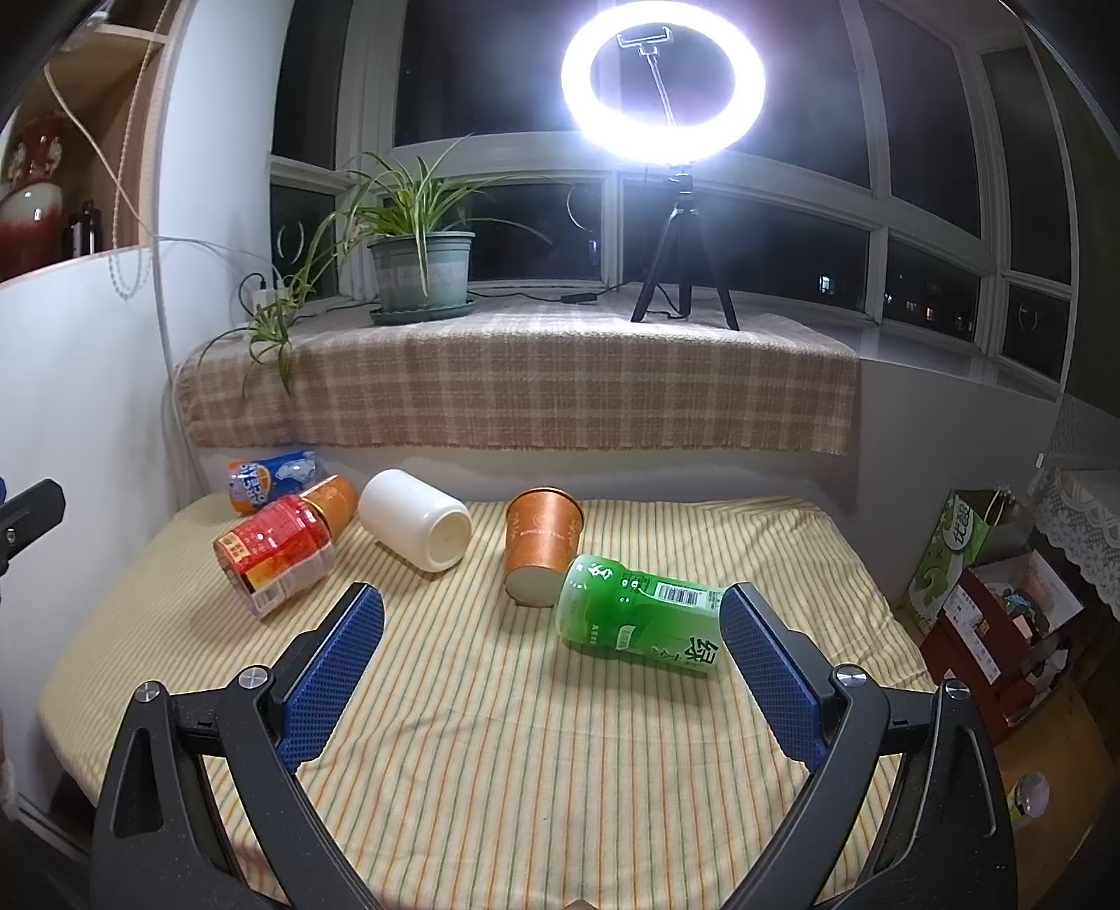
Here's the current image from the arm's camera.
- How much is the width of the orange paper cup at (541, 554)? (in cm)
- roughly 5.8 centimeters
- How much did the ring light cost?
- Can't tell from the photo.
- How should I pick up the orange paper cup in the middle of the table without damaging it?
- Grip it gently around the sides, since a paper cup can crush if squeezed too hard.
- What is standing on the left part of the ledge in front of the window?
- It's a potted plant with long, narrow green leaves.
